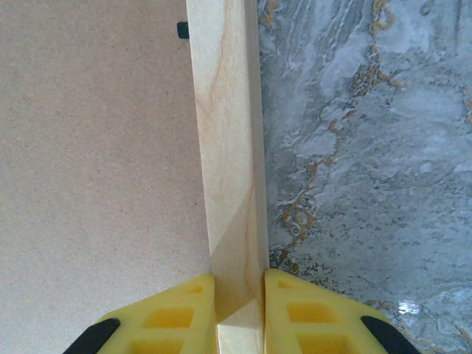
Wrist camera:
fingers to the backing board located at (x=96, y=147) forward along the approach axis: 1.4 inches.
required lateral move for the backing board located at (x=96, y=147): Left.
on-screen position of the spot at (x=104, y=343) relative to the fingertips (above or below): Below.
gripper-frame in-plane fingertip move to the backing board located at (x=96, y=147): 2.2 inches to the left, then 1.4 inches up.
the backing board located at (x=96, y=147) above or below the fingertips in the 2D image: Above.
